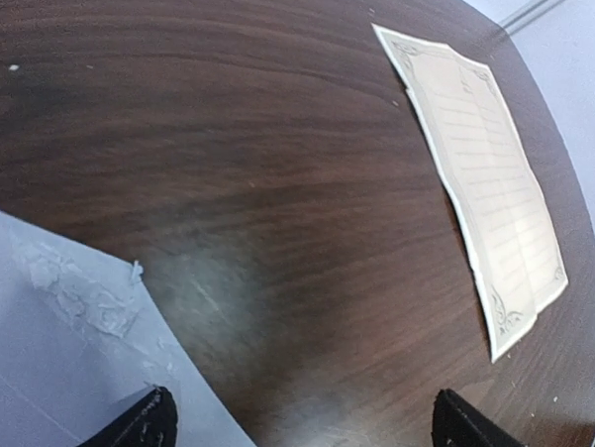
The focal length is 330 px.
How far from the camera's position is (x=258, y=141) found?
141 mm

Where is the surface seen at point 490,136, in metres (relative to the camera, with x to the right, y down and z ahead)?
(0.175, -0.081, 0.262)

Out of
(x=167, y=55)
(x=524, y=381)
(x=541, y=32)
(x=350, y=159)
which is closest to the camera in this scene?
(x=167, y=55)

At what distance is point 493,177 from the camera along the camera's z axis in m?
0.239

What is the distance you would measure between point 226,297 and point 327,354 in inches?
1.86

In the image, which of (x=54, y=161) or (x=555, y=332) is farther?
(x=555, y=332)

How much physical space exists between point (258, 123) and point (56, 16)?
11.5cm

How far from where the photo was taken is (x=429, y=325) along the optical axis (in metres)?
0.159

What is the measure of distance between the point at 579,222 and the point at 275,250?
50.0 cm

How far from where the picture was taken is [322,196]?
14.9cm

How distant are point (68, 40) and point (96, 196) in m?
0.079

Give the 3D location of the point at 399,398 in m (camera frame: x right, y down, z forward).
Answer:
(0.048, 0.082, 0.137)

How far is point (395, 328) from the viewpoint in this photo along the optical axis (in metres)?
0.148

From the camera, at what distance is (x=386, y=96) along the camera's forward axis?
7.76 inches

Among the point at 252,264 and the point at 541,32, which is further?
the point at 541,32

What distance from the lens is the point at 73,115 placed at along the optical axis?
10.4cm

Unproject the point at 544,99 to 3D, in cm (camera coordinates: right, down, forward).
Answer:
(44.9, -23.3, 46.9)

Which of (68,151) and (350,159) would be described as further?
(350,159)

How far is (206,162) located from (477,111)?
0.251 meters

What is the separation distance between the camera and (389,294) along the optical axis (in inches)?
5.96

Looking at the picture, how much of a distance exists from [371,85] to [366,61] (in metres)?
0.021

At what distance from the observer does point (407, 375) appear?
0.144 meters

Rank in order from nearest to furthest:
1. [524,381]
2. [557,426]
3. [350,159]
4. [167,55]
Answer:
[167,55] < [350,159] < [524,381] < [557,426]
